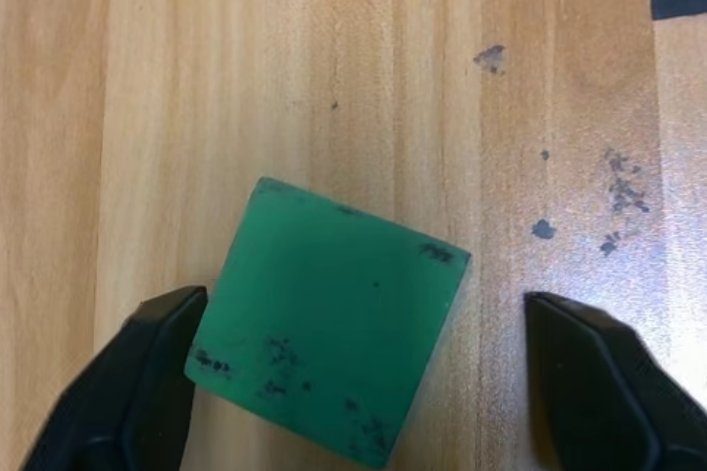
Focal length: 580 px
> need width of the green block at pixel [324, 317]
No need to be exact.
4 cm
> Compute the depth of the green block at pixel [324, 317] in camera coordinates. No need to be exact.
10 cm
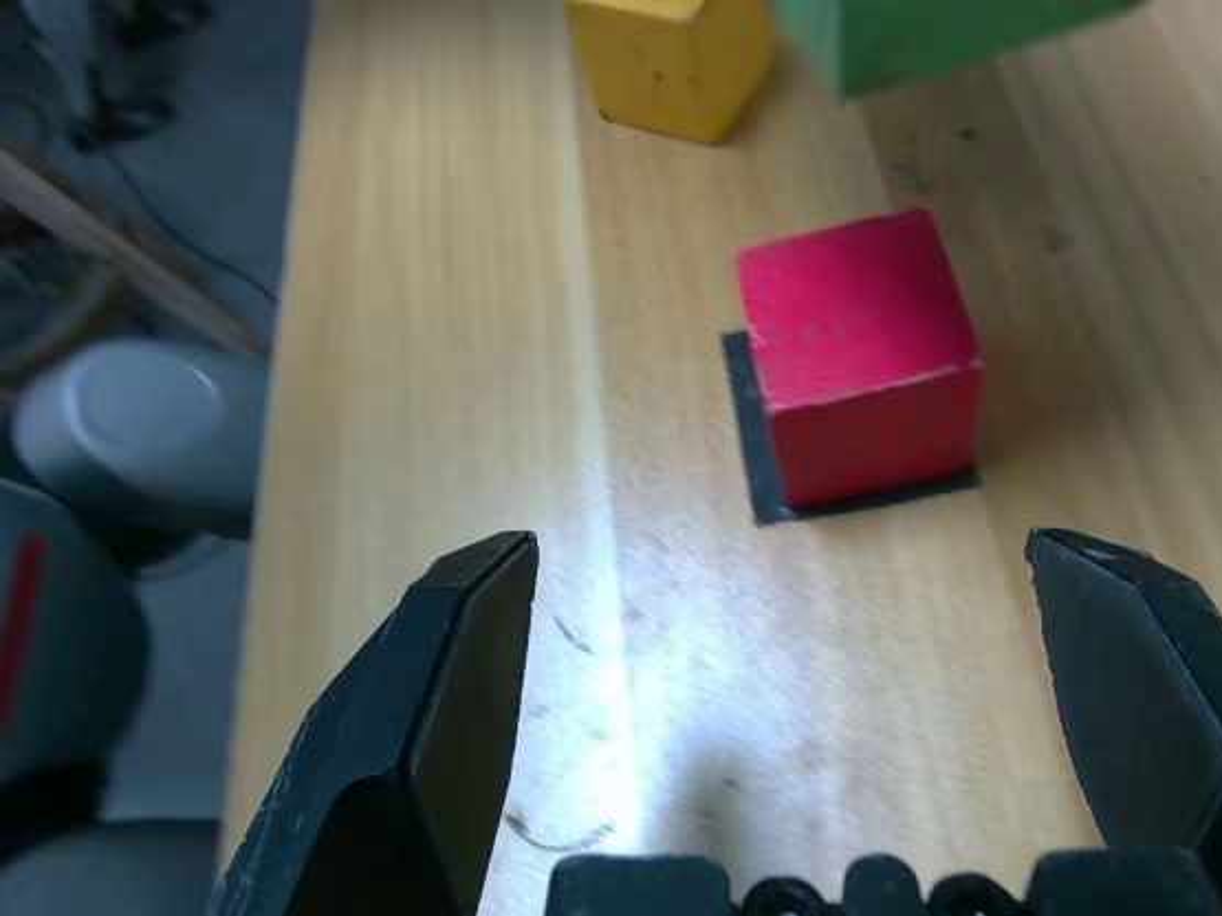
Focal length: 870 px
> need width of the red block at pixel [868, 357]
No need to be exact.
4 cm
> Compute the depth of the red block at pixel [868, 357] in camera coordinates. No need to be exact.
16 cm
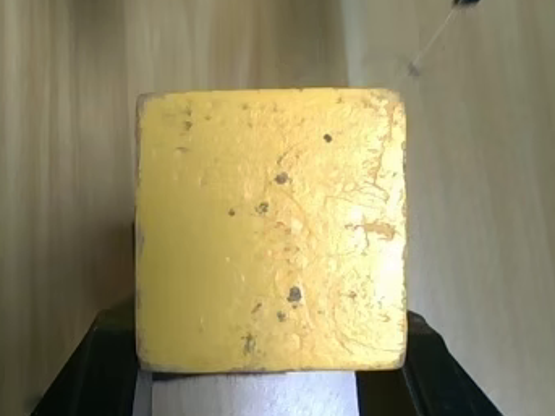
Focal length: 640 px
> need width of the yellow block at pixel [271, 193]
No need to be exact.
4 cm
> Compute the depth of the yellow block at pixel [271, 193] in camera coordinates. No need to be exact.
9 cm
